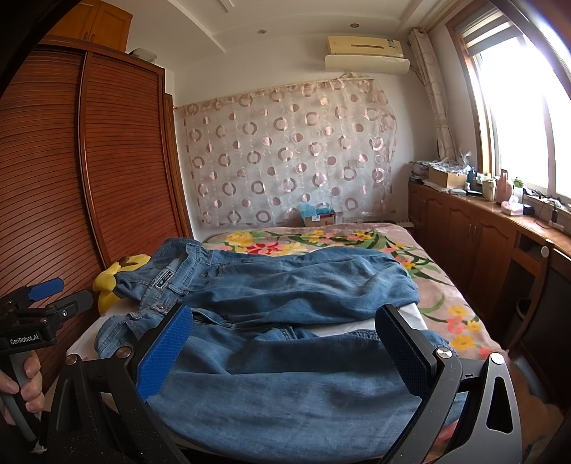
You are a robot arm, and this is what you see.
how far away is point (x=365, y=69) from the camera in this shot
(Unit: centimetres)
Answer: 161.6
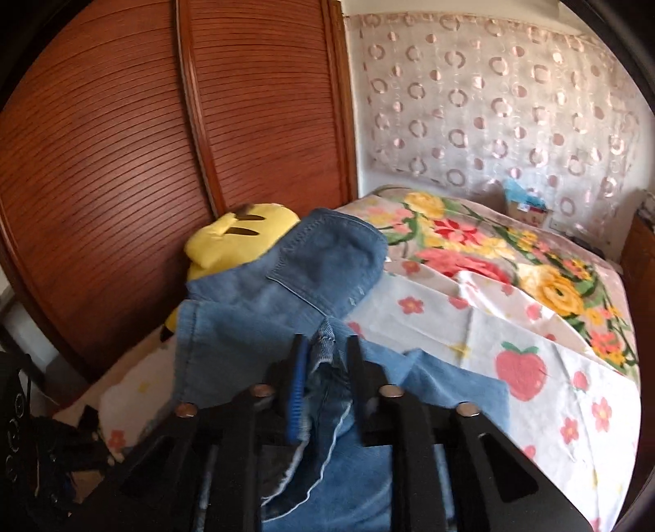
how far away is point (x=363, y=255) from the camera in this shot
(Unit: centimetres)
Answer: 38.5
